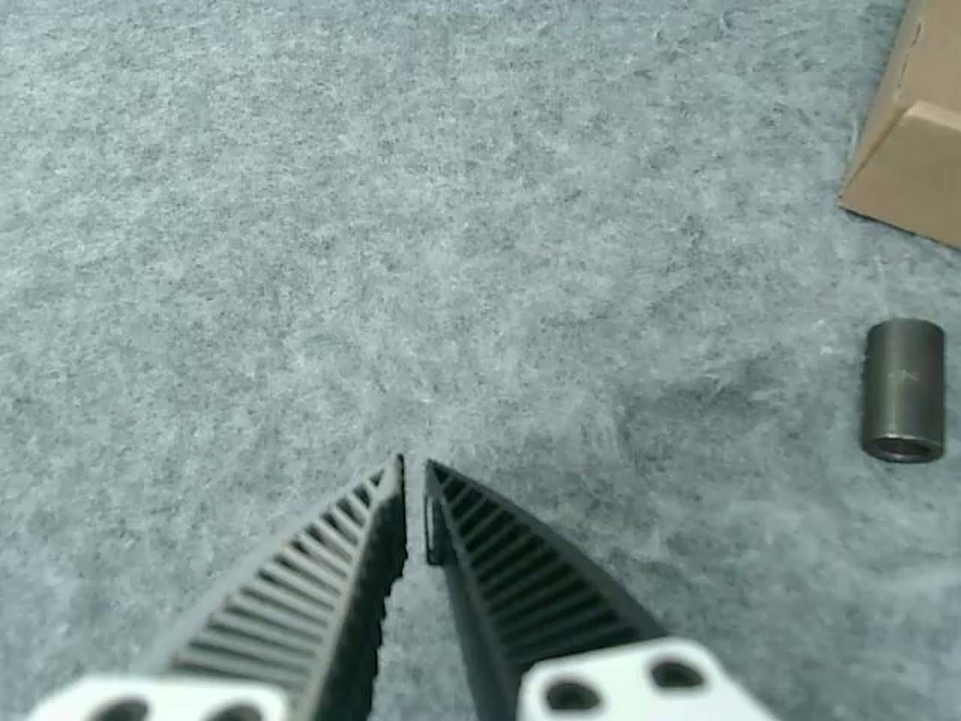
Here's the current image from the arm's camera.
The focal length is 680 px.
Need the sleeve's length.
3.6 cm, roughly.

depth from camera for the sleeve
Roughly 16.5 cm.

